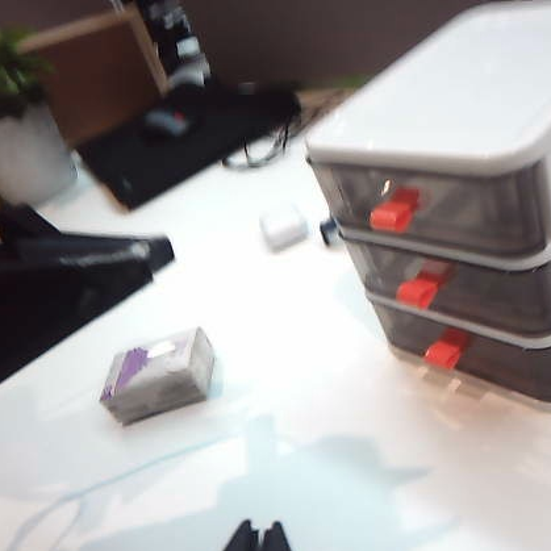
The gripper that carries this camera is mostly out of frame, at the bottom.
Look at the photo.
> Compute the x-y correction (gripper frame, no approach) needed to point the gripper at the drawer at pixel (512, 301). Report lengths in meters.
Move 0.097 m right and 0.063 m down.
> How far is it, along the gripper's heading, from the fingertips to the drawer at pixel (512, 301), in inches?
That'd be 7.3 in.
